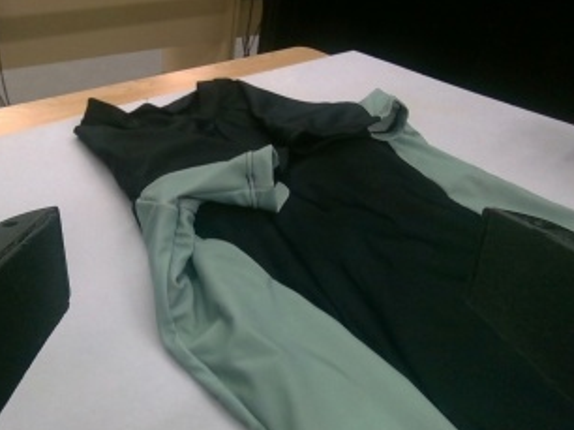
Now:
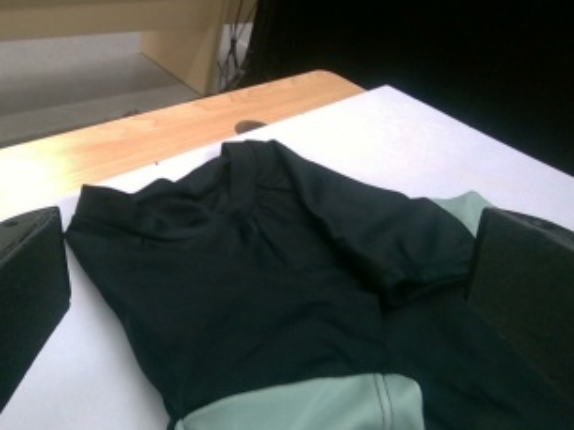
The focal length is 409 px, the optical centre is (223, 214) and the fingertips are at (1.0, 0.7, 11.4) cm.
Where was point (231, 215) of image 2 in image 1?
[196, 120]
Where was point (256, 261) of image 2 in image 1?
[206, 137]
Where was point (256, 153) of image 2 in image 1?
[220, 86]
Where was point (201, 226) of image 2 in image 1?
[172, 124]
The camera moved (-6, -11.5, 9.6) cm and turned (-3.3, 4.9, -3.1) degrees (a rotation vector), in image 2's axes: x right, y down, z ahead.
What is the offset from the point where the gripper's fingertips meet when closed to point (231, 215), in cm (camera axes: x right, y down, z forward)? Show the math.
Same point in image 1: (196, 120)
Lens distortion: small
Without the rotation = (196, 120) rotated by (3.3, -4.9, 3.1) degrees = (166, 92)
Parallax in y = 92 − 215 = -123 px
Pixels from centre = 92 − 214 = -122 px
Depth = (focal length × move down − pixels from centre × move ahead) ÷ parallax = (409 × (-11.5) − (-122) × 9.6) ÷ (-123) = (-4703.5 − (-1171.2)) ÷ (-123) = -3532.3 ÷ (-123) = 28.7 cm
Right of the camera = (x − centre x) × depth ÷ focal length = (231 − 223) × 28.7 ÷ 409 = 0.6 cm
Down from the camera = (y − centre y) × depth ÷ focal length = (215 − 214) × 28.7 ÷ 409 = 0.1 cm
From the fingertips = (right, down, depth) − fingertips = (0.6, 0.1, 28.7) − (1.0, 0.7, 11.4) = (-0.4, -0.6, 17.3) cm
Between the fingers? no
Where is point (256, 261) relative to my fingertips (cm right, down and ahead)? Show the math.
Same point in image 1: (206, 137)
Lens distortion: small
Without the rotation = (206, 137) rotated by (3.3, -4.9, 3.1) degrees = (175, 110)
Parallax in y = 110 − 261 = -151 px
Pixels from centre = 110 − 214 = -104 px
Depth = (focal length × move down − pixels from centre × move ahead) ÷ parallax = (409 × (-11.5) − (-104) × 9.6) ÷ (-151) = (-4703.5 − (-998.4)) ÷ (-151) = -3705.1 ÷ (-151) = 24.5 cm
Right of the camera = (x − centre x) × depth ÷ focal length = (256 − 223) × 24.5 ÷ 409 = 2.0 cm
Down from the camera = (y − centre y) × depth ÷ focal length = (261 − 214) × 24.5 ÷ 409 = 2.8 cm
From the fingertips = (right, down, depth) − fingertips = (2.0, 2.8, 24.5) − (1.0, 0.7, 11.4) = (1.0, 2.1, 13.1) cm
Between the fingers? no
